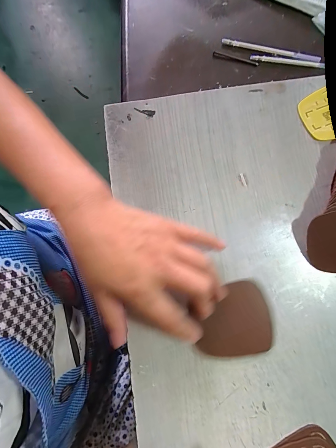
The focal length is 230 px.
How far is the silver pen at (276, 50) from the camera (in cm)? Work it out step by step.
Edges: (221, 41), (320, 61)
Physical span across the line of sight ≈ 13.1 cm
Span in the image = sqrt((320 - 221)^2 + (61 - 41)^2) = 101 px
Distance = focal length * physical span / span in the image = 230 * 13.1 / 101 = 29.8 cm
